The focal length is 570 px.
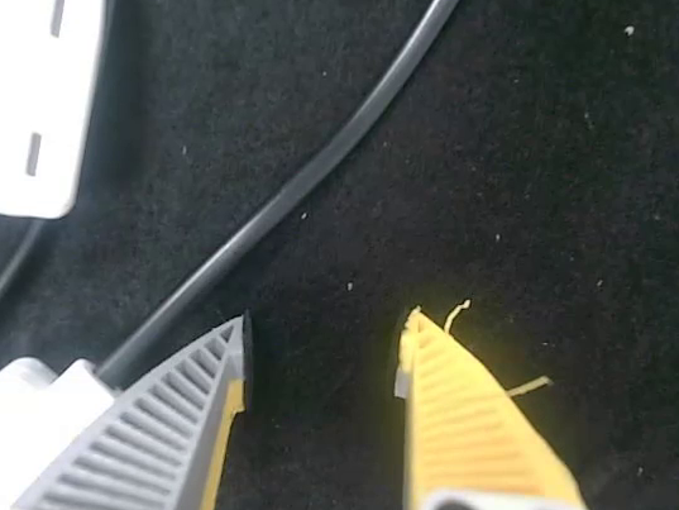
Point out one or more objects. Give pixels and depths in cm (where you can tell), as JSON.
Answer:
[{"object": "black cable", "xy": [297, 192]}, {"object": "white socket block", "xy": [8, 72], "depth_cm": 8.4}]

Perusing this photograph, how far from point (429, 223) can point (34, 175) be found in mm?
77

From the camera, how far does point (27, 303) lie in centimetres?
11.3

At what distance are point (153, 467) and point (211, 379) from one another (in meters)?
0.02

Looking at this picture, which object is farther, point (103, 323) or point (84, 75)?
point (103, 323)

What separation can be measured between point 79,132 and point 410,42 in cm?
6.6

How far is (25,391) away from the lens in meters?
0.10

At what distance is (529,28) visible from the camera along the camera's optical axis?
0.403ft

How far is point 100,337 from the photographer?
0.382 ft

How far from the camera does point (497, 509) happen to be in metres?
0.07

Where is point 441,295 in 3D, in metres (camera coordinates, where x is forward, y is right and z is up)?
(0.128, 0.022, -0.009)

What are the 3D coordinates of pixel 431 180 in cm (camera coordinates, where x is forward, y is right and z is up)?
(12.4, 2.0, 1.6)

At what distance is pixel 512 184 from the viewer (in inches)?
5.01

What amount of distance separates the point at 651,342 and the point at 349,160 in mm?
82

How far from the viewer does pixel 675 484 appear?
0.14m

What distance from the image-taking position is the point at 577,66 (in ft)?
0.41

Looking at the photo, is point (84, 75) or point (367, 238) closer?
point (84, 75)
